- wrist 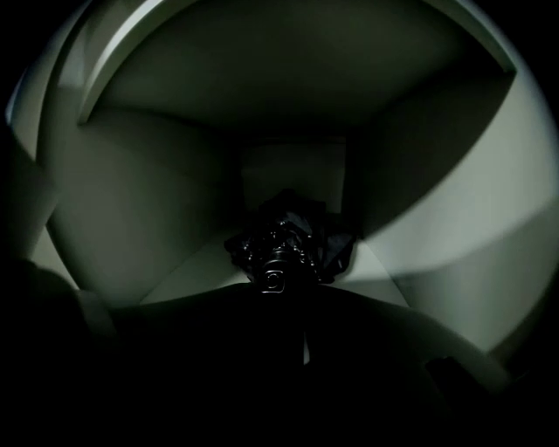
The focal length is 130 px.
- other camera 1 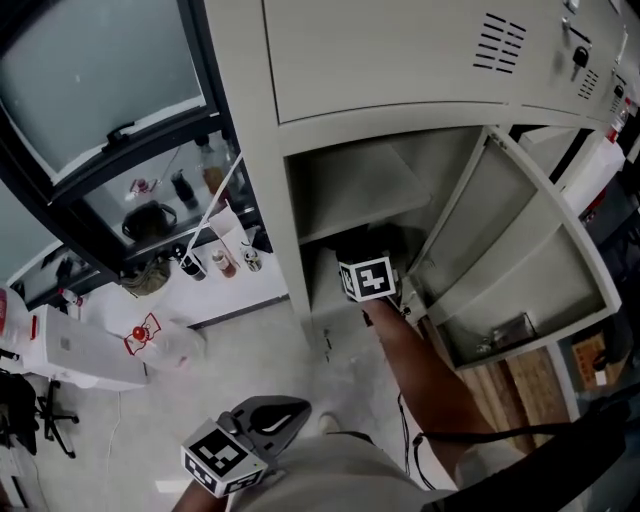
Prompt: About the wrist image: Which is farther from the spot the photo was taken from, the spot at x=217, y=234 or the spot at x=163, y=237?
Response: The spot at x=217, y=234

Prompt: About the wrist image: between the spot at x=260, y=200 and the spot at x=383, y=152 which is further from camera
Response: The spot at x=260, y=200

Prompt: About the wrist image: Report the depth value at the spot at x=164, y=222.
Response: 13.8 centimeters

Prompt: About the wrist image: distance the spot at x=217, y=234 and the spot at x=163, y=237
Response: 12.1 centimeters

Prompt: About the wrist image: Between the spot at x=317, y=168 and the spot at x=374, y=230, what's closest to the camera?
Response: The spot at x=374, y=230

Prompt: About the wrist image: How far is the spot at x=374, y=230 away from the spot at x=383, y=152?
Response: 12.1 centimeters

